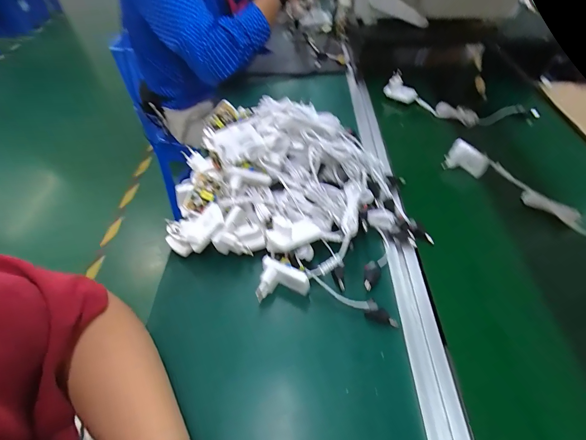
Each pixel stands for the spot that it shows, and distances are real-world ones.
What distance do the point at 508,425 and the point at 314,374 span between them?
270mm

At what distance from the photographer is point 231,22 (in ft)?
2.13

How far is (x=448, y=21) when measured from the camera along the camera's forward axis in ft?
2.33

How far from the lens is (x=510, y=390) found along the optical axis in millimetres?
412

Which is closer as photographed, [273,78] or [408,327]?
[408,327]

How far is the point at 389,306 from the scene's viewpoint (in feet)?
1.22

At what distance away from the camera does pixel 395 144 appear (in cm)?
76.7

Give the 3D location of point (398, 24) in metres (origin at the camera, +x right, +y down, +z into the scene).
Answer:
(0.238, -0.443, 0.708)

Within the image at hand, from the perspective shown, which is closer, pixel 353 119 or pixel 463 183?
pixel 463 183

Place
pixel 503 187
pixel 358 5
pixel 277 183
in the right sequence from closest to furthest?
1. pixel 277 183
2. pixel 503 187
3. pixel 358 5

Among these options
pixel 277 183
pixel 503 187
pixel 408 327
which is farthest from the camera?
pixel 503 187

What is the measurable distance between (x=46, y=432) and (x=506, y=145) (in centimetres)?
80.7

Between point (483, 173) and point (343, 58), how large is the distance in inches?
19.94

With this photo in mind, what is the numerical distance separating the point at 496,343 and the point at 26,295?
53.9cm

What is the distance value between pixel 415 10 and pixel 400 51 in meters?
0.09

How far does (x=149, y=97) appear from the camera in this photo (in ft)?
3.44

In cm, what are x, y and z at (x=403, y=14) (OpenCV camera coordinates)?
(24.6, -45.9, 70.0)

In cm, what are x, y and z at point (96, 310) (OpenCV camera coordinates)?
(-18.2, 8.4, 28.9)

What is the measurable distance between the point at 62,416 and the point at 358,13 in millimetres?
865

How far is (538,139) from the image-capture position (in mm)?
619

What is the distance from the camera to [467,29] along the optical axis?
721 millimetres

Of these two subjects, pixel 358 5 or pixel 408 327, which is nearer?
pixel 408 327

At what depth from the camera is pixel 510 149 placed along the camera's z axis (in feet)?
2.07
